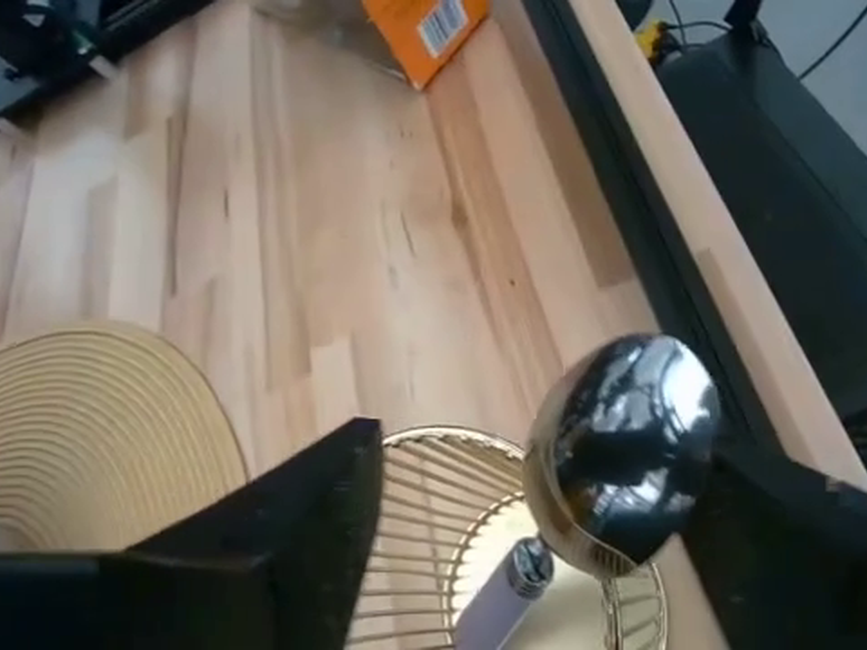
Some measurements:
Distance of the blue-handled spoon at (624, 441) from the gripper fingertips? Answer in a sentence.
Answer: The blue-handled spoon at (624, 441) is 28 mm away.
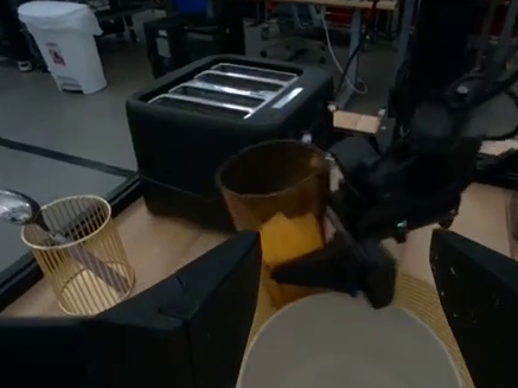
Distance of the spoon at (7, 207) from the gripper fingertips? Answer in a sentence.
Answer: The spoon at (7, 207) is 399 mm away.
